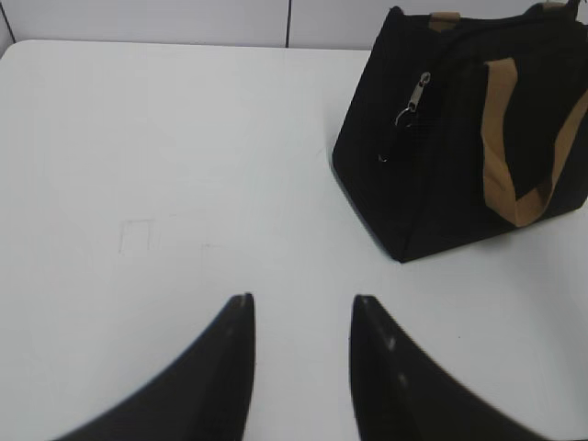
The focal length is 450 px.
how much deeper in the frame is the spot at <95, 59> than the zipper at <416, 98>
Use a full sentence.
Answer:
Relative to the camera, the spot at <95, 59> is deeper than the zipper at <416, 98> by 28.3 cm.
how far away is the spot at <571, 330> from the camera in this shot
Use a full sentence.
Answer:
The spot at <571, 330> lies at roughly 39.8 cm from the camera.
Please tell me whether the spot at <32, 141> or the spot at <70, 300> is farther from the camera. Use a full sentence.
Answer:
Of the spot at <32, 141> and the spot at <70, 300>, the one with the larger depth is the spot at <32, 141>.
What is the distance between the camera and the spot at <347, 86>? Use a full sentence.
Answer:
Looking through the camera, the spot at <347, 86> is about 64.3 cm away.
